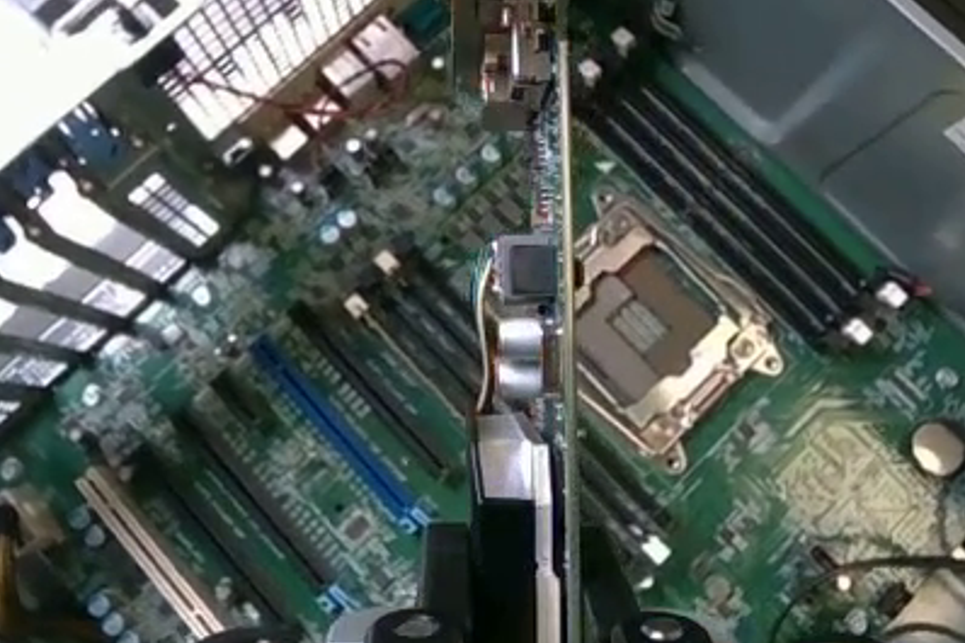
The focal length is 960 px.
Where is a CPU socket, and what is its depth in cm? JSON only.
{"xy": [670, 328], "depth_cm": 38.2}
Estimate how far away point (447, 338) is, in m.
0.383
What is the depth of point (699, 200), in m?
0.393
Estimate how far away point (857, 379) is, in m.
0.377
